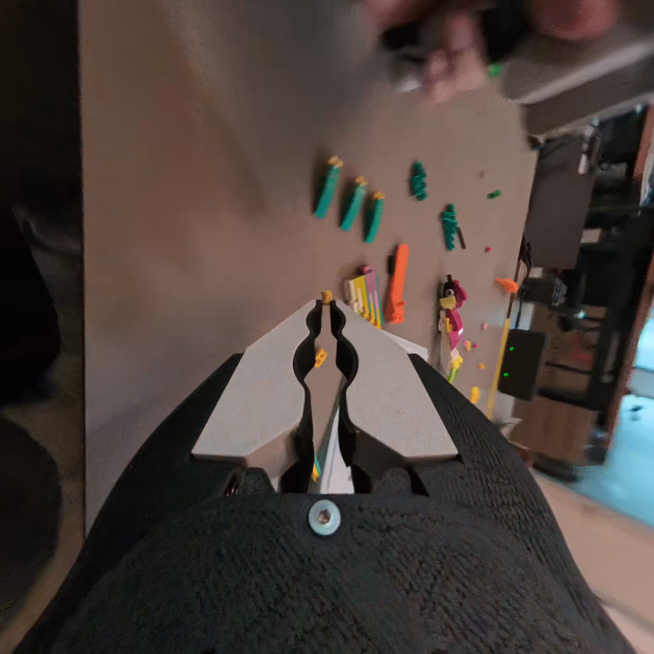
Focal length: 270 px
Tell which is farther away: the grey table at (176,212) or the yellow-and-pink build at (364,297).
yellow-and-pink build
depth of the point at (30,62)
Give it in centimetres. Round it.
10
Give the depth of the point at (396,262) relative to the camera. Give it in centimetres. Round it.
25
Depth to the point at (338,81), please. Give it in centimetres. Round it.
18
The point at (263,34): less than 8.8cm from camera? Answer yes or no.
No.
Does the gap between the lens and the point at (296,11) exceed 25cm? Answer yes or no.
No.
